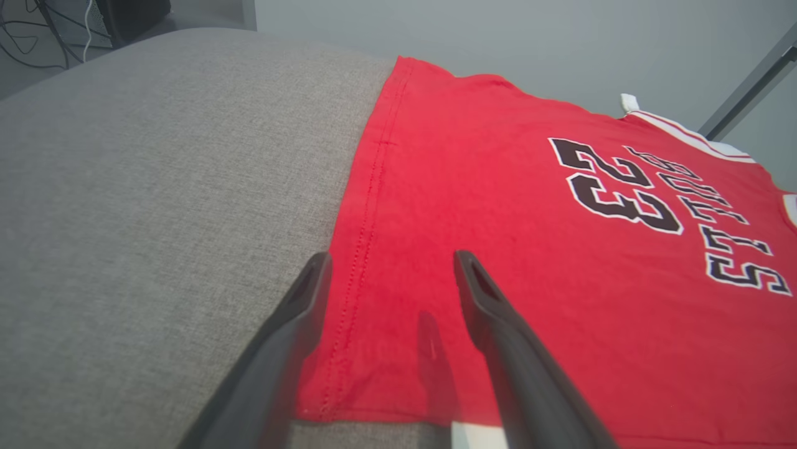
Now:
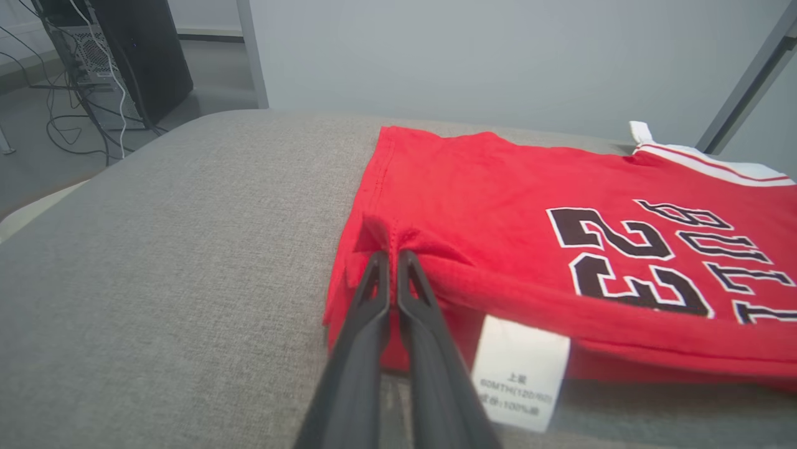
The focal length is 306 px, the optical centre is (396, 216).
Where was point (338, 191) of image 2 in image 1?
[342, 123]
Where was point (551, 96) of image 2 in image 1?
[559, 69]
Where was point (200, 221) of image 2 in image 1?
[178, 134]
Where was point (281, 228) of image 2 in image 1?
[276, 153]
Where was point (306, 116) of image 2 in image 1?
[304, 43]
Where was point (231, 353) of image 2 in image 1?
[213, 281]
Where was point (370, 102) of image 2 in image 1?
[371, 47]
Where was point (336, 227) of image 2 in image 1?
[340, 160]
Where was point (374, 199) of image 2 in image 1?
[384, 135]
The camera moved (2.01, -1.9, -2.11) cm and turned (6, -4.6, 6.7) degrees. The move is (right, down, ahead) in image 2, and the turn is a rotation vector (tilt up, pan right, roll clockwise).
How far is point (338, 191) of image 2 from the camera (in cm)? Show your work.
Match in image 1: (342, 123)
Lens distortion: small
With the camera's turn undone = (342, 123) rotated by (-6, 4.6, -6.7) degrees = (360, 163)
Parallax in y = 163 − 191 = -28 px
Pixels from centre = 163 − 216 = -53 px
Depth = (focal length × move down − pixels from centre × move ahead) / parallax = (306 × (-1.9) − (-53) × (-2.11)) / (-28) = (-581.4 − 111.83) / (-28) = -693.23 / (-28) = 24.8 cm
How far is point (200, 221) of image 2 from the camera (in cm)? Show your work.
Match in image 1: (178, 134)
Lens distortion: small
With the camera's turn undone = (178, 134) rotated by (-6, 4.6, -6.7) degrees = (211, 193)
Parallax in y = 193 − 221 = -28 px
Pixels from centre = 193 − 216 = -23 px
Depth = (focal length × move down − pixels from centre × move ahead) / parallax = (306 × (-1.9) − (-23) × (-2.11)) / (-28) = (-581.4 − 48.53) / (-28) = -629.93 / (-28) = 22.5 cm
